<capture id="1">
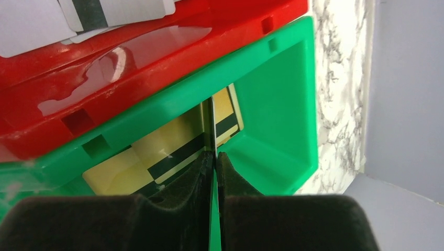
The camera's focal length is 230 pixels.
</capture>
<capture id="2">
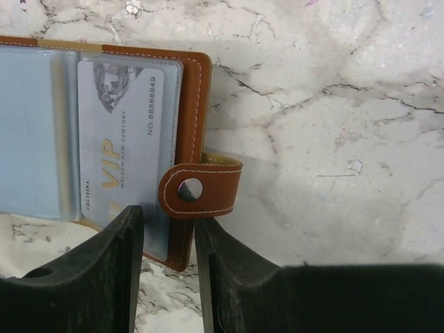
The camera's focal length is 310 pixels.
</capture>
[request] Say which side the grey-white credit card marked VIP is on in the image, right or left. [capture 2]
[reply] Left.
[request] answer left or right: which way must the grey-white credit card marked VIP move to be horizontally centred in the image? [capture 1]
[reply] Right.
